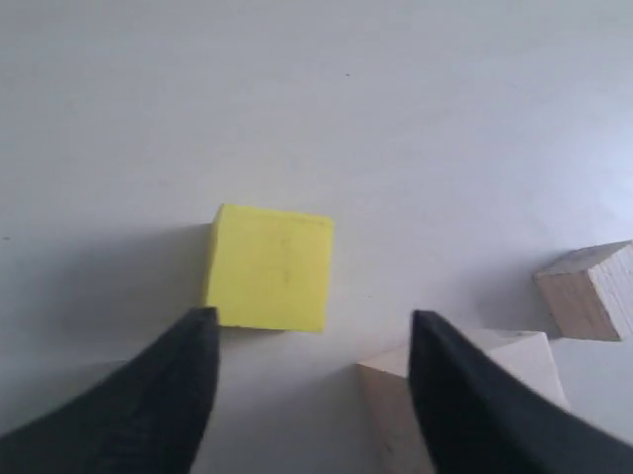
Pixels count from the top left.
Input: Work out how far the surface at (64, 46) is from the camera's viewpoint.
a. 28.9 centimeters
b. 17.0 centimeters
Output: a. 28.9 centimeters
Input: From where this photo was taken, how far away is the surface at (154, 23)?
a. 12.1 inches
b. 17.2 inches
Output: a. 12.1 inches
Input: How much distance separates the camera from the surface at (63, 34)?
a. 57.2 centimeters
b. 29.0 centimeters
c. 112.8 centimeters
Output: b. 29.0 centimeters
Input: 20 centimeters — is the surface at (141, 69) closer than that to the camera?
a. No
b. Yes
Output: a. No
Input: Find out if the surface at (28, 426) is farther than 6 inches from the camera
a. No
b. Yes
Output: a. No
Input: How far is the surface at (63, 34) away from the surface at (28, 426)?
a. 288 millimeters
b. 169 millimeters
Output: a. 288 millimeters
